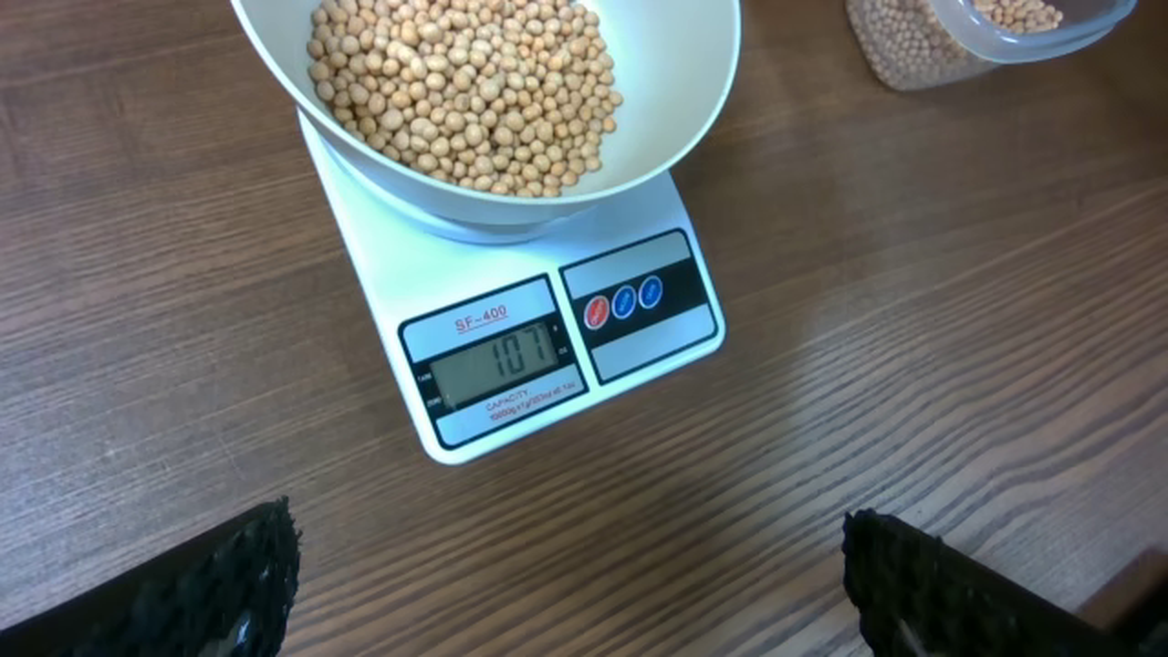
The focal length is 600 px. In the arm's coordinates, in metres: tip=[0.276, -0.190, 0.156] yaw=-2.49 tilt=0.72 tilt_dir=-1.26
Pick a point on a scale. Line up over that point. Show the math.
Scale: at (537, 318)
Spot straight below the gripper: (472, 490)
Error right in the picture ~ 0.022 m
Error up in the picture ~ 0.072 m
Picture right, in the arm's axes = (cos(yaw), sin(yaw)) = (cos(-2.49), sin(-2.49)) = (-0.795, -0.606)
Picture up, in the arm's axes = (-sin(yaw), cos(yaw)) = (0.606, -0.795)
Move = error right * picture right + error up * picture up = 0.022 * (-0.795, -0.606) + 0.072 * (0.606, -0.795) = (0.026, -0.071) m
Goal = tip + move = (0.276, -0.190) + (0.026, -0.071) = (0.302, -0.261) m
Distance to move = sqrt(0.026**2 + (-0.071)**2) = 0.076 m
Lined up before the move (within 0.02 m)? 0.076 >= 0.02, so no
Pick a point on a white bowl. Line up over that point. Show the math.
White bowl: at (676, 37)
Spot straight below the gripper: (472, 490)
Error right in the picture ~ 0.065 m
Error up in the picture ~ 0.179 m
Picture right, in the arm's axes = (cos(yaw), sin(yaw)) = (cos(-2.49), sin(-2.49)) = (-0.795, -0.606)
Picture up, in the arm's axes = (-sin(yaw), cos(yaw)) = (0.606, -0.795)
Move = error right * picture right + error up * picture up = 0.065 * (-0.795, -0.606) + 0.179 * (0.606, -0.795) = (0.057, -0.182) m
Goal = tip + move = (0.276, -0.190) + (0.057, -0.182) = (0.333, -0.372) m
Distance to move = sqrt(0.057**2 + (-0.182)**2) = 0.191 m
Lined up before the move (within 0.02 m)? 0.191 >= 0.02, so no
